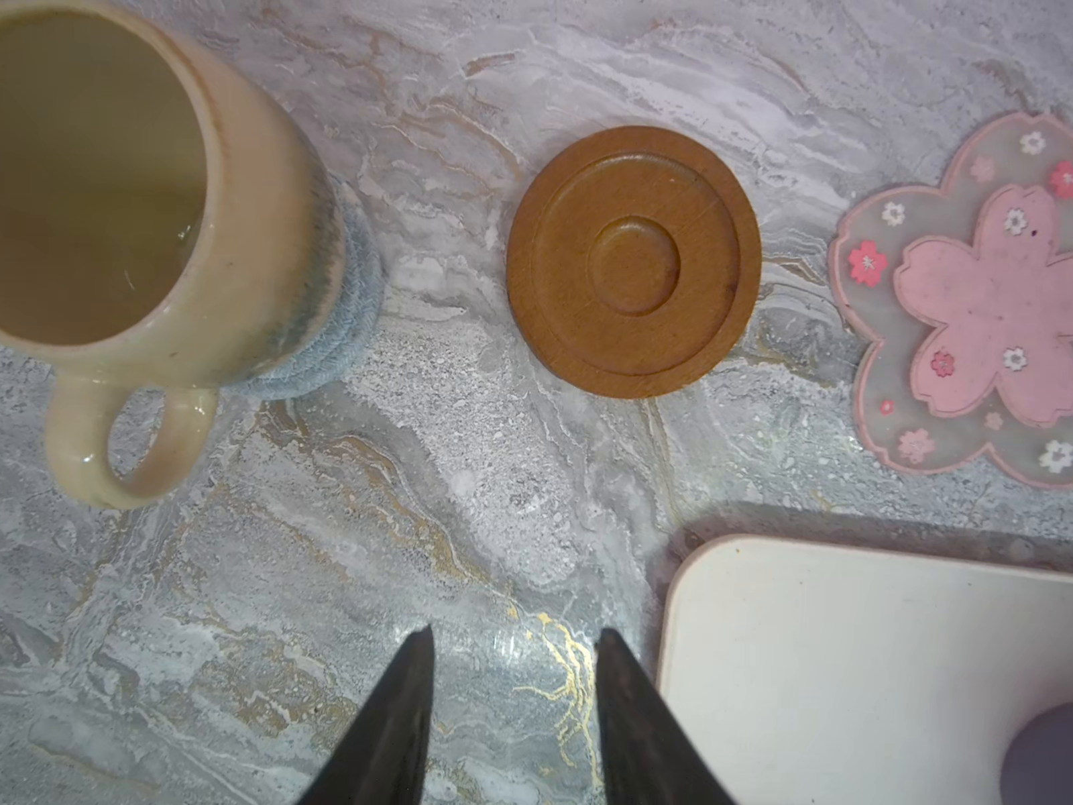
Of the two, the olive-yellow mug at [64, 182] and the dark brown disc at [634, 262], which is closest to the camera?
The nearer one is the olive-yellow mug.
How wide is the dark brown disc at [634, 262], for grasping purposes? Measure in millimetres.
Around 108 mm across.
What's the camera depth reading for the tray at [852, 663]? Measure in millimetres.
It's about 208 mm away.
